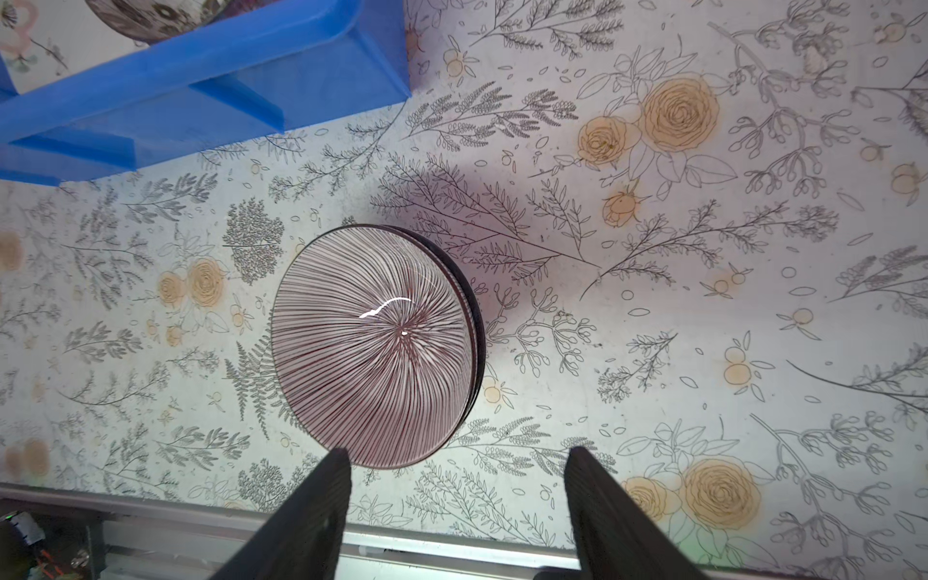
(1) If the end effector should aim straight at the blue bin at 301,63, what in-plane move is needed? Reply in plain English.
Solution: Shift it 7.8 centimeters left and 10.6 centimeters up.
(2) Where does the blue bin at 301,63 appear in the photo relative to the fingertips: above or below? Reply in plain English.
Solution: In the photo, the blue bin at 301,63 is above the fingertips.
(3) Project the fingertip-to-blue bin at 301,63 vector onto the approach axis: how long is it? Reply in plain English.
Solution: Still 13.6 centimeters.
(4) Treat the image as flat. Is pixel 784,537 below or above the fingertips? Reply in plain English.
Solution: In the image, pixel 784,537 is below the fingertips.
